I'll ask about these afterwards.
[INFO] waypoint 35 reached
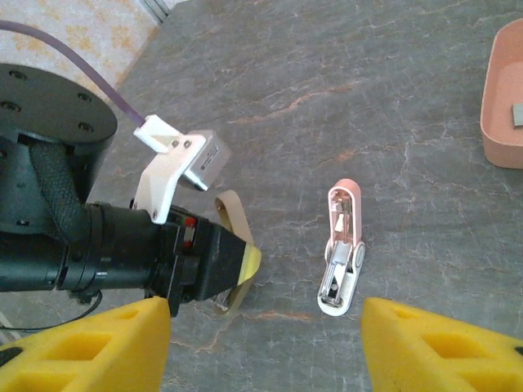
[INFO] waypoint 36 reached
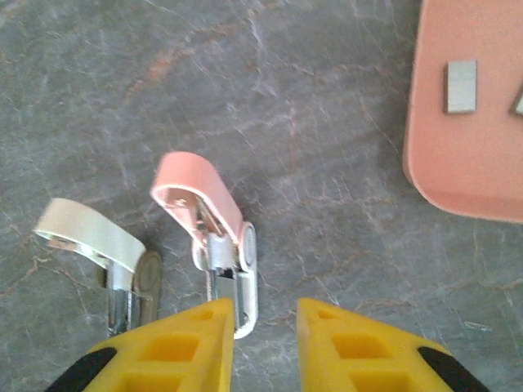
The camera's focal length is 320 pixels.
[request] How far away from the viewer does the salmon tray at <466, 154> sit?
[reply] Roughly 15.5 centimetres.
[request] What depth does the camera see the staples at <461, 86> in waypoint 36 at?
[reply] Close to 15.0 centimetres.
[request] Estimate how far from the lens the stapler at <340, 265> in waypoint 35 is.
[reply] It's 27.0 centimetres away.
